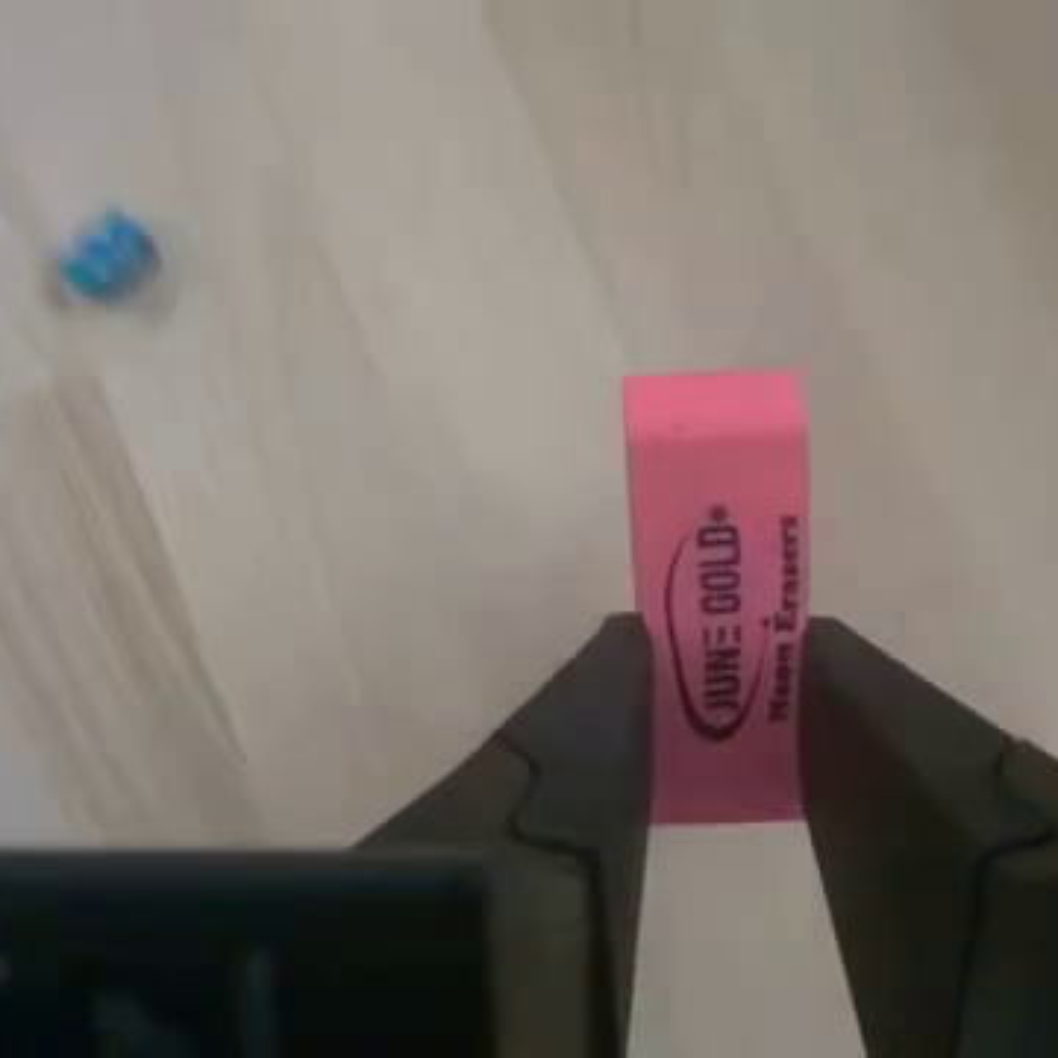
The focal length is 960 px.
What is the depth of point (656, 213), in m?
0.192
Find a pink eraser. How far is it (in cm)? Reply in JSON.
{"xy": [712, 424], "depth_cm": 9.9}
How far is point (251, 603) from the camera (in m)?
0.169
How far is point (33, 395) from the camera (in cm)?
16.9
